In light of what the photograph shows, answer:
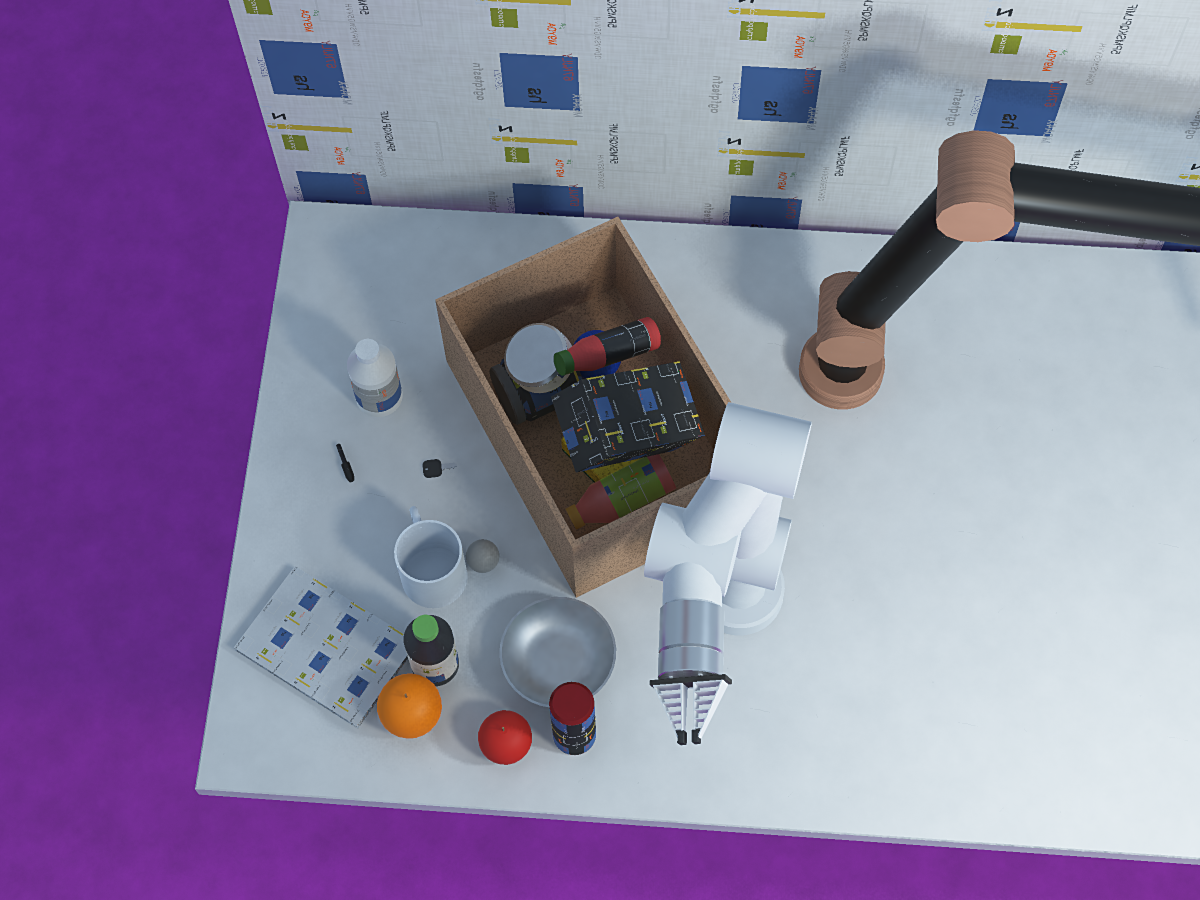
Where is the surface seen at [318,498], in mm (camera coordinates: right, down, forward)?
(-365, 63, 2595)

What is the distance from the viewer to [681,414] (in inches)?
96.94

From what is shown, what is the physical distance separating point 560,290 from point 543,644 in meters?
0.476

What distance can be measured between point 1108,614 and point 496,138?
99.7 cm

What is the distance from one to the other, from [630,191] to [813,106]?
1.055 feet

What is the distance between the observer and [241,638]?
2.504 m

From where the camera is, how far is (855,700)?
2472 millimetres

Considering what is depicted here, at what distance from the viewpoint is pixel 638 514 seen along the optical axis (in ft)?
7.857

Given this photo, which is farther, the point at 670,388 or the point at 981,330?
the point at 981,330

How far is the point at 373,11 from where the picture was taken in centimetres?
240.2

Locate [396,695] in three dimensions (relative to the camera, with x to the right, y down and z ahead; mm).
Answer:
(-245, 295, 2408)

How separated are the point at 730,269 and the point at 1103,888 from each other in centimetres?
112.8

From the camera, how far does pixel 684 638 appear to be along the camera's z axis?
2.191 metres

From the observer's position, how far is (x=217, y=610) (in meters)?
3.246

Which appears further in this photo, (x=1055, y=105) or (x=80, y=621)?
(x=80, y=621)

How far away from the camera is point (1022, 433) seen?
2619 mm

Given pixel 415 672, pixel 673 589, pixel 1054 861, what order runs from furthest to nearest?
pixel 1054 861, pixel 415 672, pixel 673 589
